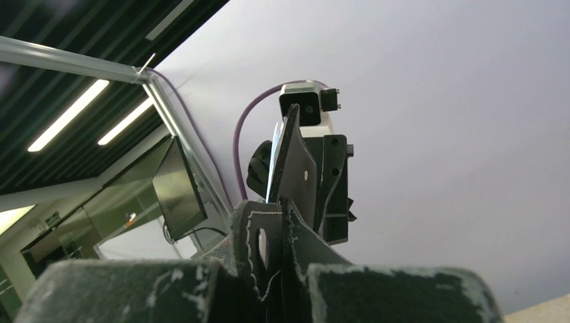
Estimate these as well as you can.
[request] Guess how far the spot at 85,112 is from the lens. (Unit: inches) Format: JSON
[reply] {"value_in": 116}
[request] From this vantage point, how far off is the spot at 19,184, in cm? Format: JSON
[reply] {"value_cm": 342}
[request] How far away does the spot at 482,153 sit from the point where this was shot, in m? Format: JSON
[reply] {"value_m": 0.60}
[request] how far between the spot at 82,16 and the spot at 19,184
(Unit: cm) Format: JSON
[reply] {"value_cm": 268}
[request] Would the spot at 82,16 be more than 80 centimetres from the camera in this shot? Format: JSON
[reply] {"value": true}
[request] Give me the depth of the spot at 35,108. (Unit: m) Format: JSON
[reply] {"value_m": 2.47}
